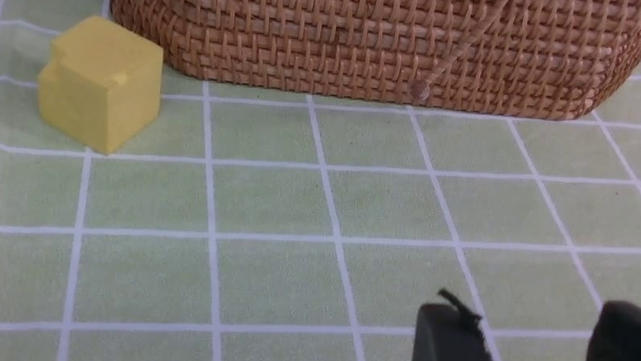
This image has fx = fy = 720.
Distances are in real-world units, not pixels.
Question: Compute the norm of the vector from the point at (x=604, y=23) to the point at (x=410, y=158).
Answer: 10.0 cm

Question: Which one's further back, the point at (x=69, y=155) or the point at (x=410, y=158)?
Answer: the point at (x=410, y=158)

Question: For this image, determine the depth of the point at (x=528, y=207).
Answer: 31.3 cm

